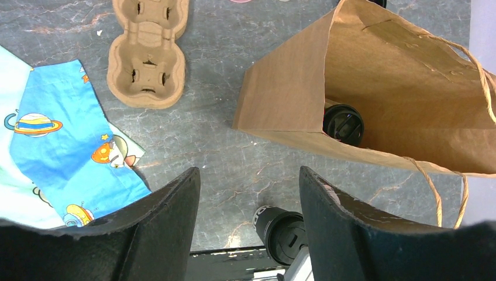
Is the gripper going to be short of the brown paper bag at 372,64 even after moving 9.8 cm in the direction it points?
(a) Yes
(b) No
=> (a) Yes
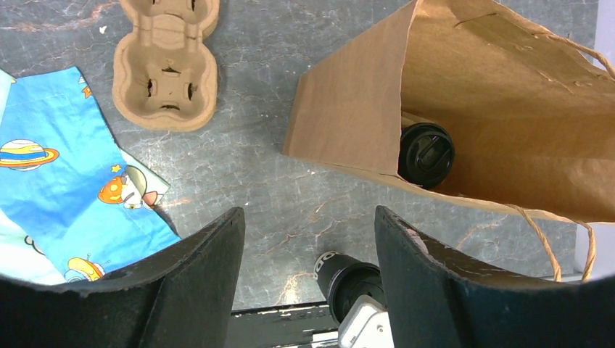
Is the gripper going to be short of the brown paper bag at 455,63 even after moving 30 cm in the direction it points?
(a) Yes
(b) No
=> (b) No
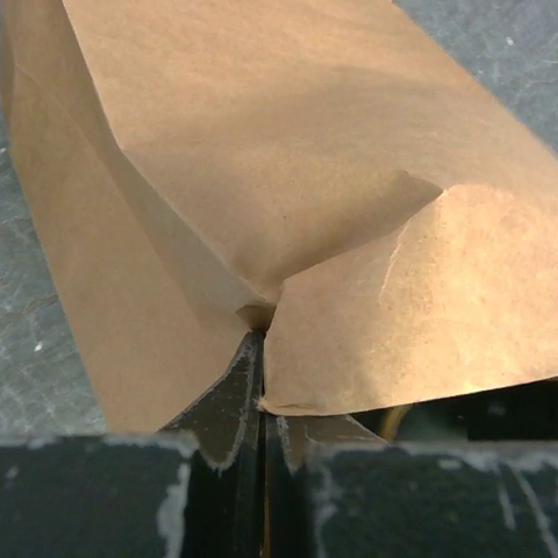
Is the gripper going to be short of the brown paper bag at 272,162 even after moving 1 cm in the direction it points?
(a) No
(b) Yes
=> (b) Yes
